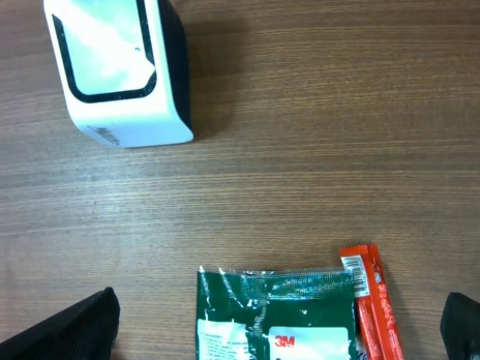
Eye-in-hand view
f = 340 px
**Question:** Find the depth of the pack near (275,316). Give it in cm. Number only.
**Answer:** 26.1

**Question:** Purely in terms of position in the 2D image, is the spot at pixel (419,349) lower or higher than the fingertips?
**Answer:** lower

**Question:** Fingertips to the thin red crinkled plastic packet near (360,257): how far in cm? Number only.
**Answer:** 18.9

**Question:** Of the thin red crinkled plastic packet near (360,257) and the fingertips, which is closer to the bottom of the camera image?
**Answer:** the fingertips

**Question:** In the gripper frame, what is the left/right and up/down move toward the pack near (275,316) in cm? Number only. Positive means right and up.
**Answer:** (-0.4, -13.0)

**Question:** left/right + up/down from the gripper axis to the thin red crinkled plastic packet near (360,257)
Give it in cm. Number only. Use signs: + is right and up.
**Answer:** (6.4, -9.4)

